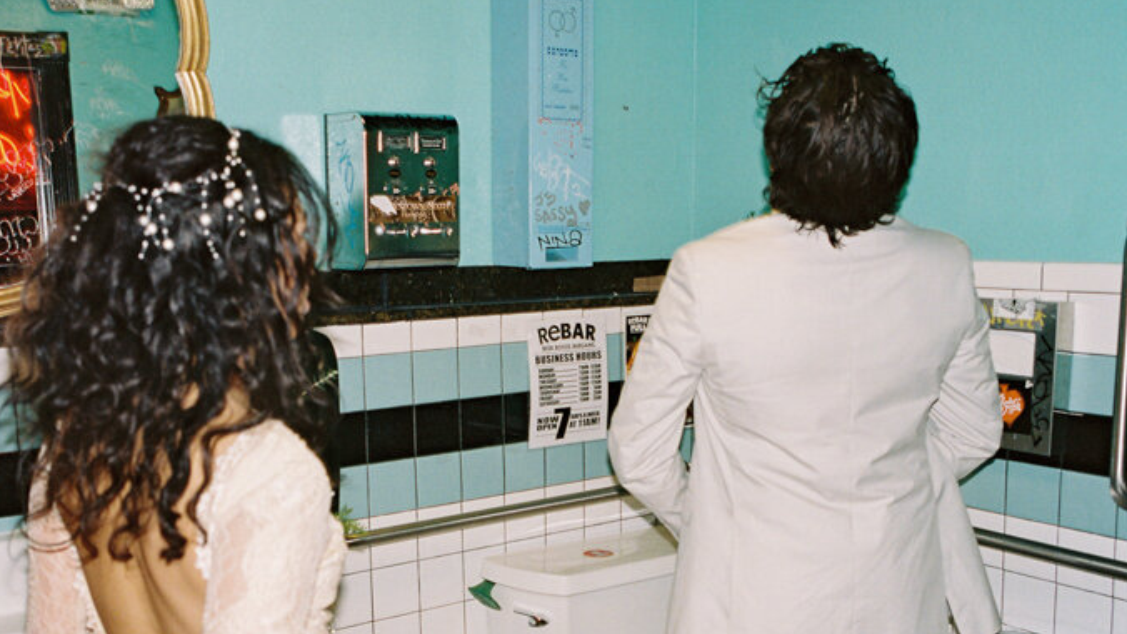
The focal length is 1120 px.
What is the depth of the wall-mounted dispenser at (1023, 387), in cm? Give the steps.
Edge pixels: (1028, 298), (1024, 456)
Physical size ≈ 33.0 cm
Size in the image = √((1028 - 1024)² + (456 - 298)²) = 158 px
Distance from the camera = focal length × physical size / size in the image = 1120 × 33.0 / 158 = 233.9 cm
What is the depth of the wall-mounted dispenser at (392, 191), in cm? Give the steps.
Edge pixels: (391, 114), (391, 268)
Physical size ≈ 33.0 cm
Size in the image = 268 - 114 = 154 px
Distance from the camera = focal length × physical size / size in the image = 1120 × 33.0 / 154 = 240.0 cm
